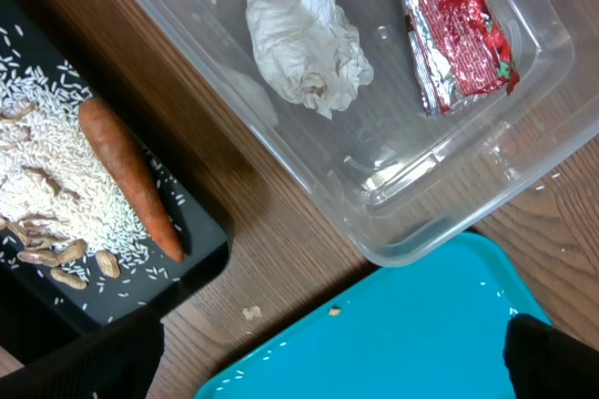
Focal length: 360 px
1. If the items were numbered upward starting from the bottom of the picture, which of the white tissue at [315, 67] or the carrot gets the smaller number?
the carrot
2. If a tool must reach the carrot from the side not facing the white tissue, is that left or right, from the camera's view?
left
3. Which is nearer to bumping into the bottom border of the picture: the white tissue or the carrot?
the carrot
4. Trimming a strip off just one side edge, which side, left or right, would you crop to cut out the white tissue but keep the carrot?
right
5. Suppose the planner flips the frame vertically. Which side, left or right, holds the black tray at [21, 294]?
left
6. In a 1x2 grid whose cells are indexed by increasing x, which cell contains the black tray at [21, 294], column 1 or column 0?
column 0
